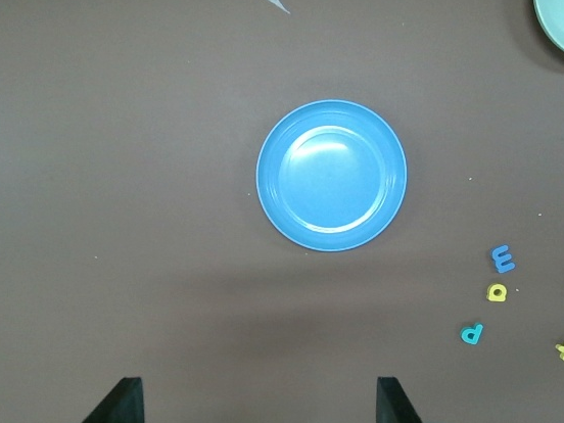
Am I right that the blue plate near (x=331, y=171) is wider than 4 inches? Yes
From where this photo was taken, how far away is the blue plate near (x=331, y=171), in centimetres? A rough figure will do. 54 centimetres
